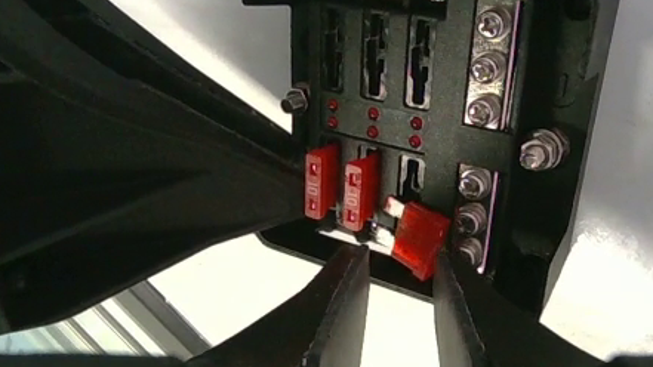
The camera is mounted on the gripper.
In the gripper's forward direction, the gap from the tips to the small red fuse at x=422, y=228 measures 6 millimetres.
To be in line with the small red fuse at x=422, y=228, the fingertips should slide 8 millimetres to the right.
